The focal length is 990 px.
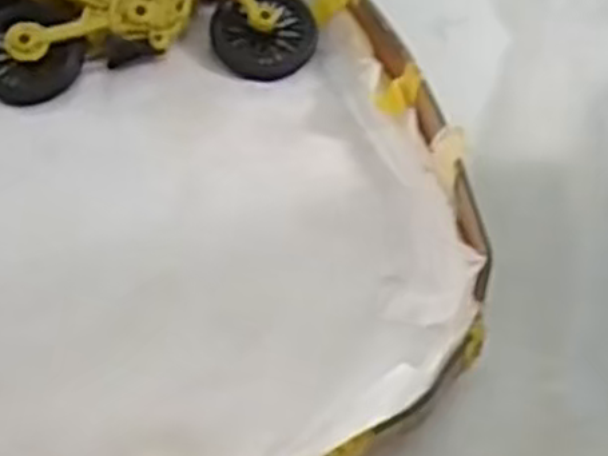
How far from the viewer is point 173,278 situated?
29.7cm

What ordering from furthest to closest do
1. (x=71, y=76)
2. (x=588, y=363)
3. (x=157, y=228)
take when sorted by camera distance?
(x=71, y=76) → (x=157, y=228) → (x=588, y=363)

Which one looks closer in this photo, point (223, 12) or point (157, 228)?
point (157, 228)

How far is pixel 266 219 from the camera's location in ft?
1.038

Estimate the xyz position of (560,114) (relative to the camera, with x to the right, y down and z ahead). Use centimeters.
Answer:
(9.0, -4.0, 35.1)

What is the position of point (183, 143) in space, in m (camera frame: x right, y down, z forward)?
(-0.041, -0.029, 0.340)

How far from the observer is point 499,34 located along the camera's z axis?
1.252 feet

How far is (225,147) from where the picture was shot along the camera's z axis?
0.338 m

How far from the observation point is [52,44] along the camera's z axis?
1.150 feet

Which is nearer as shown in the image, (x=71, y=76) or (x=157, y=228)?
(x=157, y=228)

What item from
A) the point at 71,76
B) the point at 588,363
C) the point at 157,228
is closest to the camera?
the point at 588,363

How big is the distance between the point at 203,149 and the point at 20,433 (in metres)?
0.119

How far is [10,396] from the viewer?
10.58 inches

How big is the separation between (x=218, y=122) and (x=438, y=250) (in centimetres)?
9.5

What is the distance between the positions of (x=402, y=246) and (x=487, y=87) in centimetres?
8.8

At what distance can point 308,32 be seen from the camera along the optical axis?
0.366 m

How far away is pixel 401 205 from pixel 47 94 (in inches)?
5.19

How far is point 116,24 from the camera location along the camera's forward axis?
0.353m

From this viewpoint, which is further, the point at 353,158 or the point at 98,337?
the point at 353,158

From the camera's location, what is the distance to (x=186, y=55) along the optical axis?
365 millimetres

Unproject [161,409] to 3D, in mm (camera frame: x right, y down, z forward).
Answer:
(-38, 49, 265)

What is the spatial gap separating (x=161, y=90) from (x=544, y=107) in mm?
136

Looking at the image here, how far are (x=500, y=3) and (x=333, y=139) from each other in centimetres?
10.4
